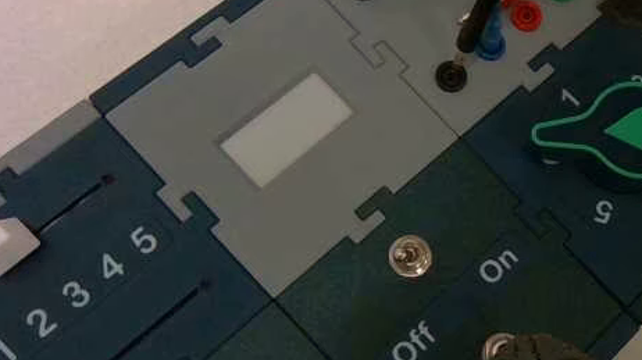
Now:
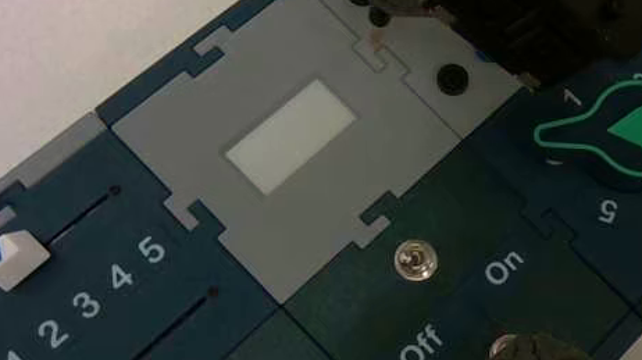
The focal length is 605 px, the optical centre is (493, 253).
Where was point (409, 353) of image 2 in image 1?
[401, 350]
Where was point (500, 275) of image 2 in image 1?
[495, 274]
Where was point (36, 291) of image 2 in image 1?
[25, 279]
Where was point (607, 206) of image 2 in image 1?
[603, 207]
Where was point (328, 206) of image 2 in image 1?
[323, 200]
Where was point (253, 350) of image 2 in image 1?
[244, 344]
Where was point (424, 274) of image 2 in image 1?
[418, 271]
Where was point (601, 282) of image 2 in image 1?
[594, 283]
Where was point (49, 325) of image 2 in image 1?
[37, 314]
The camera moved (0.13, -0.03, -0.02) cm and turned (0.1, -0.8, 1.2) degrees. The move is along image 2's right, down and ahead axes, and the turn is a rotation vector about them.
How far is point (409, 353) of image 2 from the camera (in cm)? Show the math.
In image 1: (401, 350)
Lens distortion: small
Corrected for the turn = (401, 350) rotated by (-0.1, 0.8, -1.2) degrees = (412, 353)
Shift in x = 412 - 409 = 3 px, too small to triangulate
Estimated depth ≈ 23.7 cm
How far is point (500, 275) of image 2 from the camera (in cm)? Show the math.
In image 1: (495, 274)
Lens distortion: small
Corrected for the turn = (495, 274) rotated by (-0.1, 0.8, -1.2) degrees = (504, 275)
Shift in x = 504 - 500 = 4 px, too small to triangulate
Estimated depth ≈ 24.8 cm
